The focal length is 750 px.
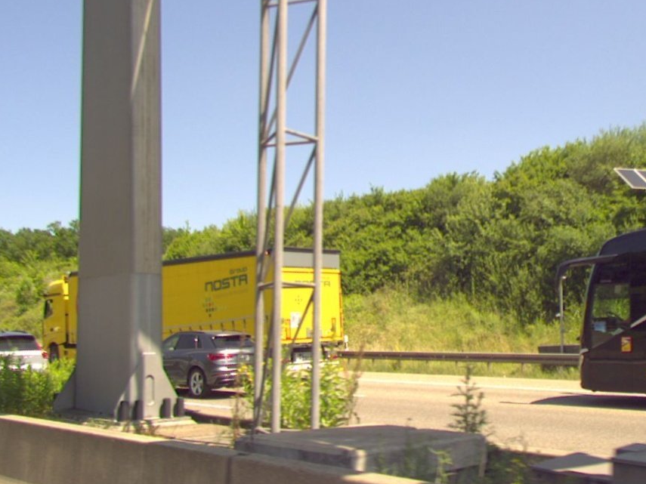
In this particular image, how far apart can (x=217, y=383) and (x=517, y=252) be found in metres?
17.7

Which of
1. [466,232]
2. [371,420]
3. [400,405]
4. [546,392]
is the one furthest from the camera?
[466,232]

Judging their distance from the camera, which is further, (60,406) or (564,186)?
(564,186)

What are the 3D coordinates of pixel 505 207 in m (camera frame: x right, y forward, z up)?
(8.49, 34.43, 1.56)

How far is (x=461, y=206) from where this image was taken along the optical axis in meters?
34.5

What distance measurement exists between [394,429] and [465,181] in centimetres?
2498

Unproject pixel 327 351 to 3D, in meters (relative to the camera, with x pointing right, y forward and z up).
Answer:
(0.05, 5.90, -0.84)

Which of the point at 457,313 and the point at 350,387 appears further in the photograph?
the point at 457,313

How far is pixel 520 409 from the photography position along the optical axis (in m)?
14.1

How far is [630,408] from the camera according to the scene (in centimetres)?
1377

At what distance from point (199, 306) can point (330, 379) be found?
65.6 feet

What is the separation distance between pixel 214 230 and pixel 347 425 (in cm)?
4730

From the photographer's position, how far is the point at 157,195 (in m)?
6.74

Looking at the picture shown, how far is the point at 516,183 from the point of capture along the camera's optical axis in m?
35.0

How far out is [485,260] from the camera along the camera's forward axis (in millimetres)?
32693

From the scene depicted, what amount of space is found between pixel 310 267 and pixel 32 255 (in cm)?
7881

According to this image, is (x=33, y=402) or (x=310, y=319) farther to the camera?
(x=33, y=402)

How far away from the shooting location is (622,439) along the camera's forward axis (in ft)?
32.7

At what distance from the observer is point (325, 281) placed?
17.1 feet

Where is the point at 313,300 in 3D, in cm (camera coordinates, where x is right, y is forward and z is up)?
(-6, 518, -39)

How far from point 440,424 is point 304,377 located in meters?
7.04

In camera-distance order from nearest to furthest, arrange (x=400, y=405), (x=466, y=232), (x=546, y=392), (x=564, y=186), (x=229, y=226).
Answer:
(x=400, y=405)
(x=546, y=392)
(x=564, y=186)
(x=466, y=232)
(x=229, y=226)

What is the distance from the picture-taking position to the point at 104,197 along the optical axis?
22.4 feet
